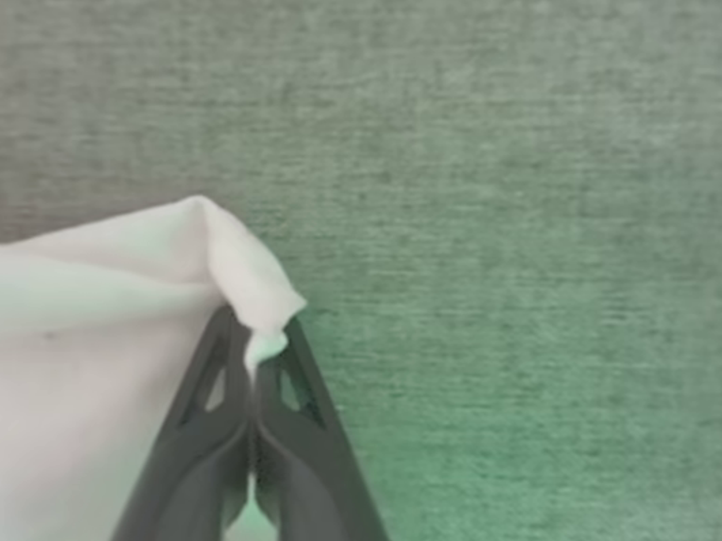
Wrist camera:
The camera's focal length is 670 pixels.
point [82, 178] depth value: 9.2 centimetres
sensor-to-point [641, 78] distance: 9.8 centimetres
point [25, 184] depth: 9.1 centimetres
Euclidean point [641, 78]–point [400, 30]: 3.3 centimetres
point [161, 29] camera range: 8.9 centimetres
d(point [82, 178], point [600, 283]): 7.5 centimetres
